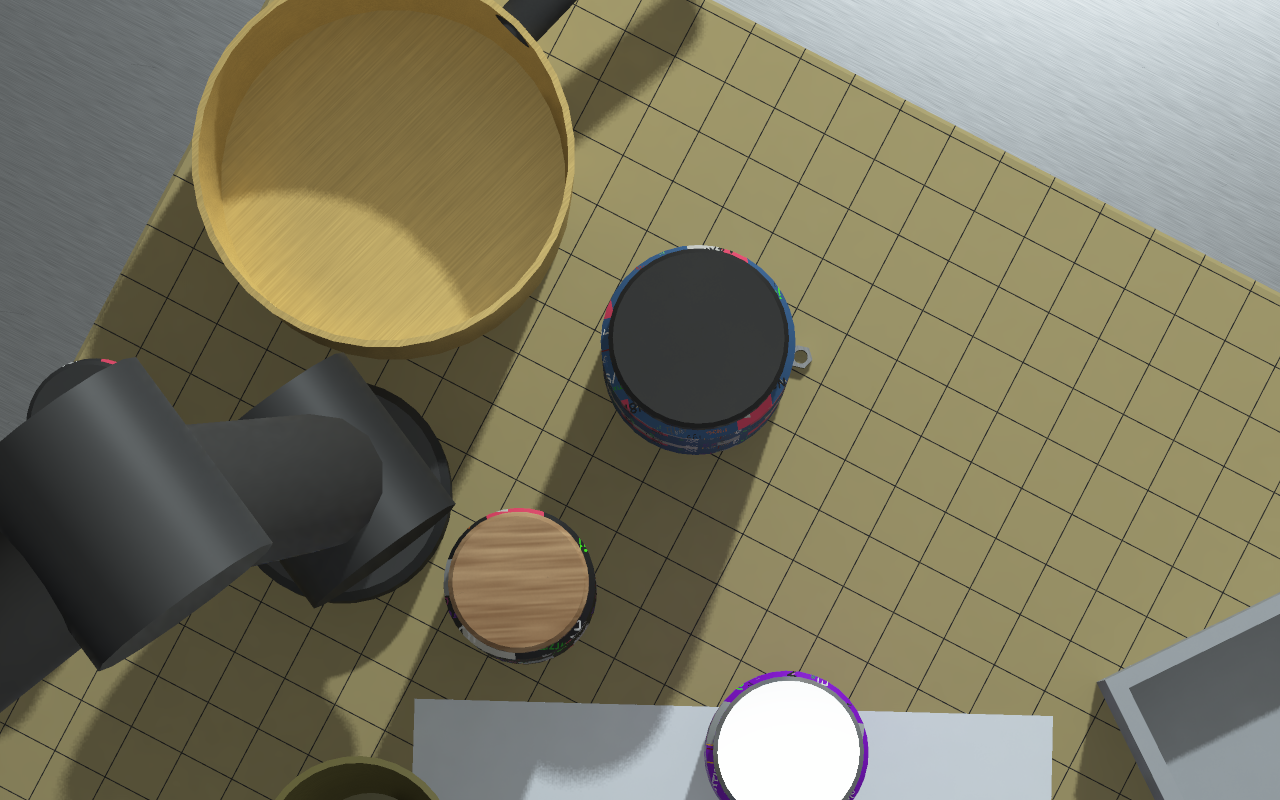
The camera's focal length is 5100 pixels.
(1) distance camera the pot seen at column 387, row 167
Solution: approximately 2.35 meters
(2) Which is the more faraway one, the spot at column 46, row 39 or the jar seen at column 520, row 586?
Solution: the spot at column 46, row 39
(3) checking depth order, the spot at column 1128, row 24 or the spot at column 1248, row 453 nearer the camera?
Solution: the spot at column 1248, row 453
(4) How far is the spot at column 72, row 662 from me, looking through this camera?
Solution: approximately 2.34 meters
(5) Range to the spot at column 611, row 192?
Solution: approximately 2.35 meters
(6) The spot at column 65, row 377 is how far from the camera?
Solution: approximately 2.25 meters
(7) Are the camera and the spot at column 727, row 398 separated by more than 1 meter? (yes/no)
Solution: yes
